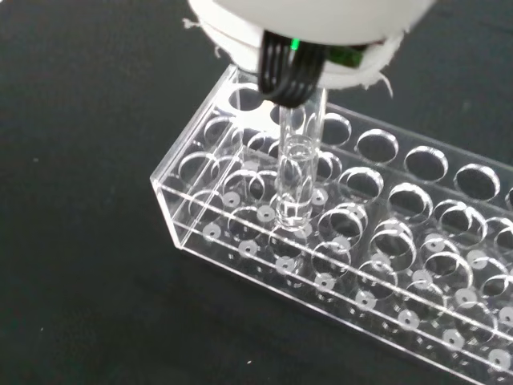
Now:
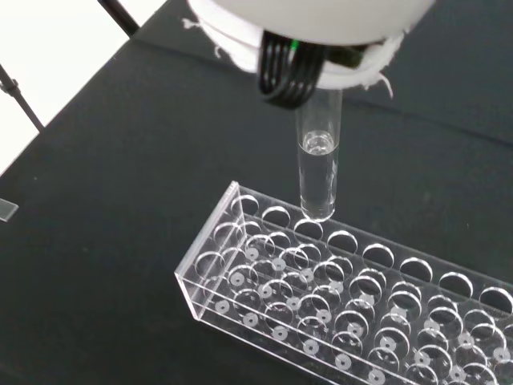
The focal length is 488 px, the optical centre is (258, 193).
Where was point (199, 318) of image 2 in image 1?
[183, 245]
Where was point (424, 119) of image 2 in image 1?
[461, 16]
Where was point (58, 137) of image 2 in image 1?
[3, 24]
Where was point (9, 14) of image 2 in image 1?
out of view
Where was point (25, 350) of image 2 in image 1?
out of view
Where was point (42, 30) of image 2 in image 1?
out of view
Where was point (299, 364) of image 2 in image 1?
[310, 303]
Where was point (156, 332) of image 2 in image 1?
[127, 262]
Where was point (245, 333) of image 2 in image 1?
[241, 264]
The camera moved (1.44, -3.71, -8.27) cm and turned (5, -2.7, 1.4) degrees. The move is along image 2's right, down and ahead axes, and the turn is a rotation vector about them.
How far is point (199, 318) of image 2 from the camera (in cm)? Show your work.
Match in image 1: (183, 245)
Lens distortion: small
Without the rotation = (183, 245) rotated by (-5, 2.7, -1.4) degrees = (207, 290)
Shift in y = 290 - 318 = -28 px
Pixels from centre = 290 - 193 = 97 px
Depth = (focal length × move down - pixels from centre × move ahead) / shift = (488 × (-3.71) - 97 × (-8.27)) / (-28) = (-1810.48 - (-802.19)) / (-28) = -1008.29 / (-28) = 36.0 cm
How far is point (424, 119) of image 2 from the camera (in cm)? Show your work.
Match in image 1: (461, 16)
Lens distortion: small
Without the rotation = (461, 16) rotated by (-5, 2.7, -1.4) degrees = (479, 55)
Shift in y = 55 - 119 = -64 px
Pixels from centre = 55 - 193 = -138 px
Depth = (focal length × move down - pixels from centre × move ahead) / shift = (488 × (-3.71) - (-138) × (-8.27)) / (-64) = (-1810.48 - 1141.26) / (-64) = -2951.74 / (-64) = 46.1 cm
